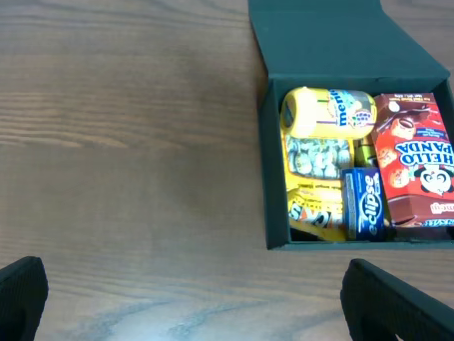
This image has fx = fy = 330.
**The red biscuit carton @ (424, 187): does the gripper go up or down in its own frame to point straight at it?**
Shift down.

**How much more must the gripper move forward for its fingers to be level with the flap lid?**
15.6 inches along the approach axis.

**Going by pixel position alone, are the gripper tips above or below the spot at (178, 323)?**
In the image, the gripper tips are above the spot at (178, 323).

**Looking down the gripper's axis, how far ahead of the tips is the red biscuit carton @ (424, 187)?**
7.9 inches in the pointing direction.

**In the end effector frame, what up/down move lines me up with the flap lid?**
Just 1.5 inches up.

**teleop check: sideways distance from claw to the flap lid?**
For the flap lid: 7.1 inches right.

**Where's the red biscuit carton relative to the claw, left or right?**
Right.

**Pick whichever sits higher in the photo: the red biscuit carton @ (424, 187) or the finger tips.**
In the photo, the red biscuit carton @ (424, 187) appears higher than the finger tips.

